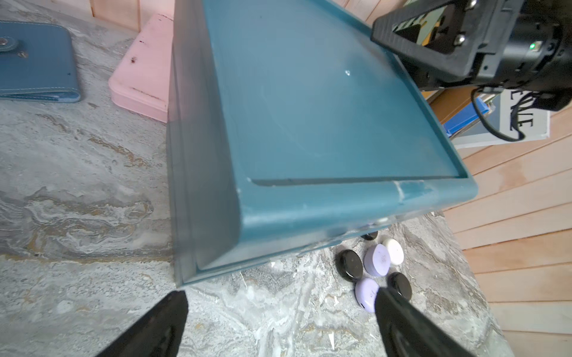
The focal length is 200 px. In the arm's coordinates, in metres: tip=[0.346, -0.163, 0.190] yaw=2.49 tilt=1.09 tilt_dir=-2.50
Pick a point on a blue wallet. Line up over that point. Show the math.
Blue wallet: pixel (50, 71)
Spot straight below the gripper: (208, 306)
Gap right in the picture ≈ -0.229 m
Gap up in the picture ≈ 0.226 m
Picture right, in the arm's axes = (cos(yaw), sin(yaw)) = (cos(2.49), sin(2.49)) = (-0.795, 0.606)
Picture up, in the arm's axes = (-sin(yaw), cos(yaw)) = (-0.606, -0.795)
Move = gap right × picture right + gap up × picture up = -0.229 × (-0.795, 0.606) + 0.226 × (-0.606, -0.795) = (0.045, -0.318) m
Target = tip + move = (0.346, -0.163) + (0.045, -0.318) = (0.391, -0.481) m
Length of the move = √(0.045² + (-0.318)²) = 0.321 m
Lined up before moving (within 0.02 m)? 0.321 ≥ 0.02, so no
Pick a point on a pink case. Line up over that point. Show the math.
Pink case: pixel (138, 82)
Spot straight below the gripper: (208, 306)
Gap right in the picture ≈ -0.145 m
Gap up in the picture ≈ 0.246 m
Picture right, in the arm's axes = (cos(yaw), sin(yaw)) = (cos(2.49), sin(2.49)) = (-0.795, 0.606)
Picture up, in the arm's axes = (-sin(yaw), cos(yaw)) = (-0.606, -0.795)
Move = gap right × picture right + gap up × picture up = -0.145 × (-0.795, 0.606) + 0.246 × (-0.606, -0.795) = (-0.034, -0.283) m
Target = tip + move = (0.346, -0.163) + (-0.034, -0.283) = (0.312, -0.446) m
Length of the move = √((-0.034)² + (-0.283)²) = 0.285 m
Lined up before moving (within 0.02 m)? 0.285 ≥ 0.02, so no
